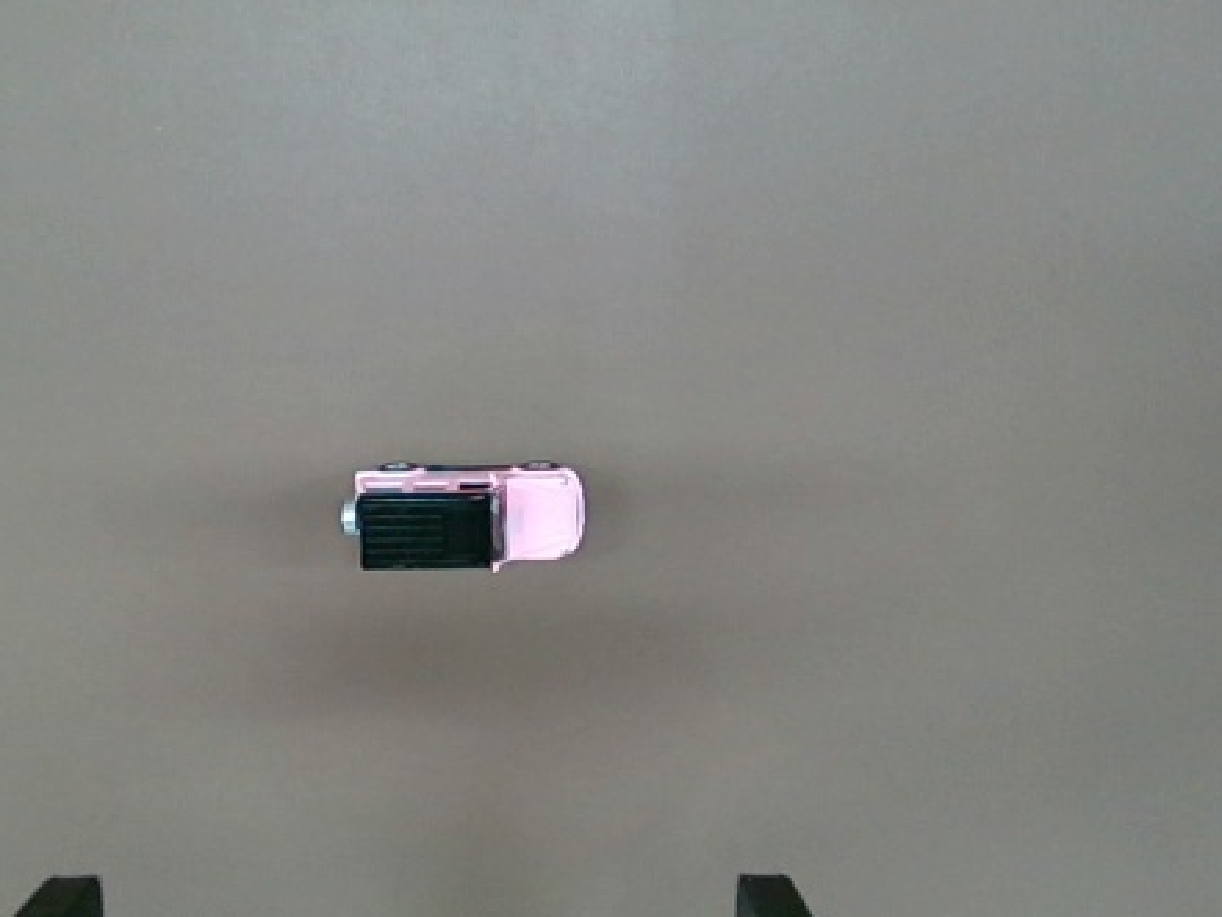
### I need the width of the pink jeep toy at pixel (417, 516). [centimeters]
Probably around 5.7 cm.

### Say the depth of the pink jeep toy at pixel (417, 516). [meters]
It's roughly 0.569 m from the lens.

